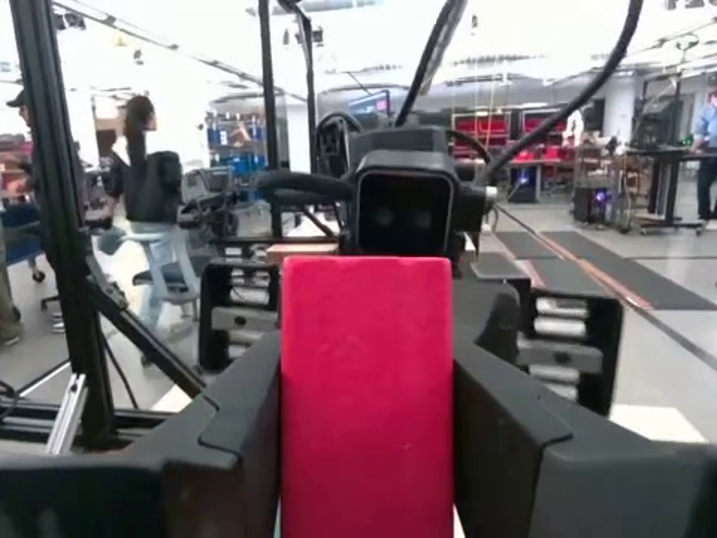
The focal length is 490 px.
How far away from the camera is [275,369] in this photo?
0.08 metres

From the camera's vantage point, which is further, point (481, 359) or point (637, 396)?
point (637, 396)

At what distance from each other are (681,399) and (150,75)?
494.5 cm

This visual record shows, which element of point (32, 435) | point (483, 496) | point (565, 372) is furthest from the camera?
point (32, 435)

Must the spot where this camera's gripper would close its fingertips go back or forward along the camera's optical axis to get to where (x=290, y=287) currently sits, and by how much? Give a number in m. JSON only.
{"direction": "back", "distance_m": 0.026}

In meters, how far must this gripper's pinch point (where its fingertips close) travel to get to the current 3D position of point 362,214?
0.13

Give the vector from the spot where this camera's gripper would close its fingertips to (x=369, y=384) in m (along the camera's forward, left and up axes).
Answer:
(-0.027, -0.001, -0.002)

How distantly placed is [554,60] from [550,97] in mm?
363

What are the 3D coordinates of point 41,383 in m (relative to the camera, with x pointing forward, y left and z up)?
(2.500, 1.746, -0.629)

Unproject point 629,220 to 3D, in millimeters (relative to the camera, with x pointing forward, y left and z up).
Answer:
(5251, -2784, 504)

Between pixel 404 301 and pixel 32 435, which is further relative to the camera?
pixel 32 435

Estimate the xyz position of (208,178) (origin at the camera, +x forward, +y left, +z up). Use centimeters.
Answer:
(197.3, 63.2, 37.9)

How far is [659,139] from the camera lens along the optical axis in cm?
510.5

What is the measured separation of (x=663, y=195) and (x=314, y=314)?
6.08 m

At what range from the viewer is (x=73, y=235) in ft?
1.79

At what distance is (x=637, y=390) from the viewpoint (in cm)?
233.7

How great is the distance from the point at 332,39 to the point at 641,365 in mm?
3874

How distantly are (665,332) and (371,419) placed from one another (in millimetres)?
3385

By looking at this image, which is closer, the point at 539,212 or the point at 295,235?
the point at 295,235

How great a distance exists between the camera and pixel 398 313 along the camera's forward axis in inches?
3.35

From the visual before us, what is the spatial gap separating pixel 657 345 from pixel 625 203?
2951mm

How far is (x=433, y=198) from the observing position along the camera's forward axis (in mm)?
234

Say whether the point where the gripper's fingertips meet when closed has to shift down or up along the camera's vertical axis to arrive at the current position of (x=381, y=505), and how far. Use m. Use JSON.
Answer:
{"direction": "down", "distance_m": 0.022}

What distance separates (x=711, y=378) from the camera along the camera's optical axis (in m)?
2.44

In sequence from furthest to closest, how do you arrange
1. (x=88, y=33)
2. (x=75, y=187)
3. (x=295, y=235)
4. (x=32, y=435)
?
(x=88, y=33) → (x=295, y=235) → (x=32, y=435) → (x=75, y=187)

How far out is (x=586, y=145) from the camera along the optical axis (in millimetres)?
5394

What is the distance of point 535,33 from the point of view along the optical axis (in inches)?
196.03
